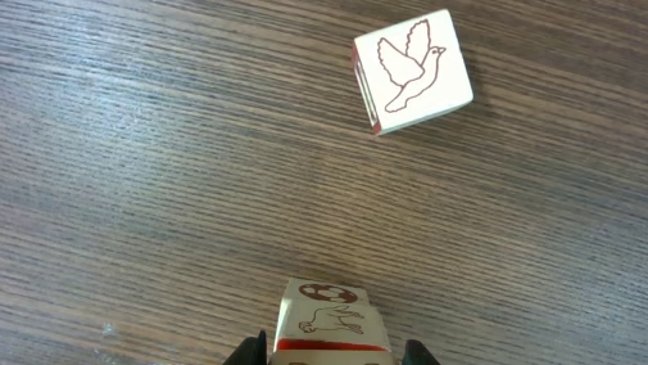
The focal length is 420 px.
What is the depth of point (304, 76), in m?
0.161
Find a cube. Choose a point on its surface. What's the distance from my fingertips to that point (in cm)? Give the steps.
Where the fingertips would meet: pixel (335, 360), depth: about 9.5 cm
Cube: pixel (407, 55), depth: about 13.0 cm
Ahead = object depth - fingertip depth = 13.0 - 9.5 = 3.5 cm
Right of the fingertips: about 2.3 cm
Down from the fingertips: about -8.2 cm
Distance = sqrt(ahead^2 + right^2 + down^2) = sqrt(3.5^2 + 2.3^2 + (-8.2)^2) = 9.2 cm
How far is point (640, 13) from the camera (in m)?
0.158
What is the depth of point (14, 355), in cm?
17.4
